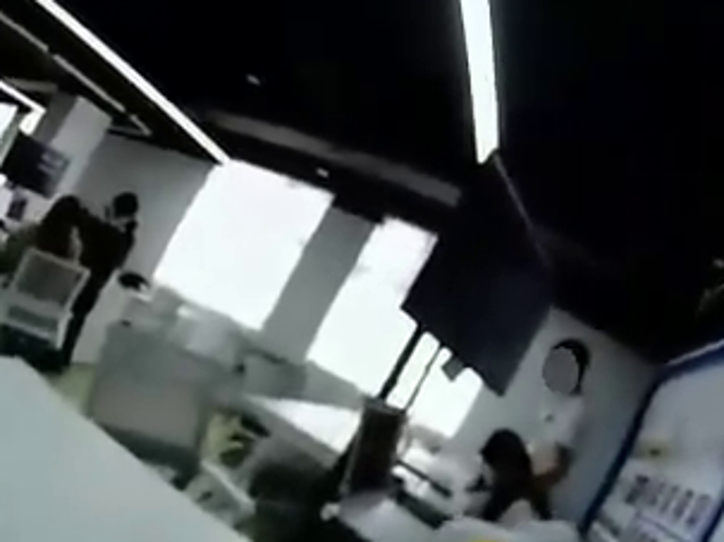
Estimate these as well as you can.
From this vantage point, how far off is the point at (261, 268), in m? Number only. 5.526
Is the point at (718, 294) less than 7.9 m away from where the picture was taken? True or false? True
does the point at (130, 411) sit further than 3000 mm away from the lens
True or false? False
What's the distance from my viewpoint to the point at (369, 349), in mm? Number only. 5075
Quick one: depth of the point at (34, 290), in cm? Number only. 253.9
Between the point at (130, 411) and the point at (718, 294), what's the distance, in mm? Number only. 3955
